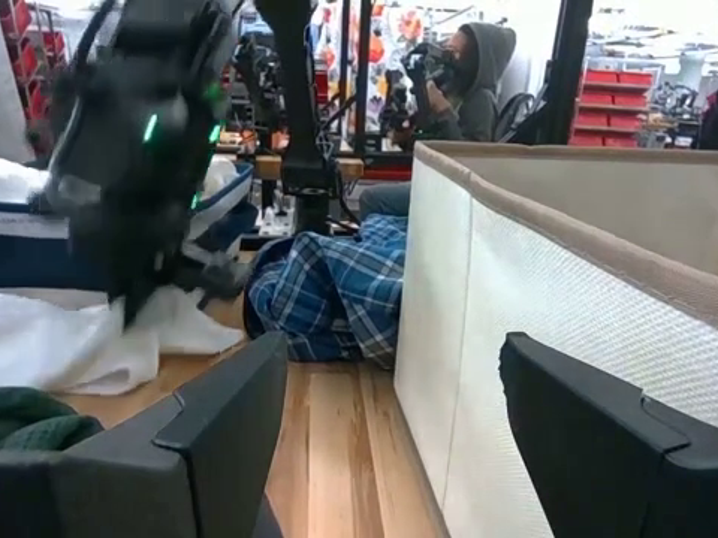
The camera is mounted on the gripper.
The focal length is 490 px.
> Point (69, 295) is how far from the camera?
about 19.6 inches
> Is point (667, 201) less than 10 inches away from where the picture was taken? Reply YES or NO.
NO
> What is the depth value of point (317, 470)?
about 12.4 inches
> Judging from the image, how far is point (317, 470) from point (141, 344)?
about 7.9 inches
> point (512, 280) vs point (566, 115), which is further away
point (566, 115)
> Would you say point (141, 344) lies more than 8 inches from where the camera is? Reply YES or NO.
YES
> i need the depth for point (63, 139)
about 11.5 inches
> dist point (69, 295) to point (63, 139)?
about 10.2 inches
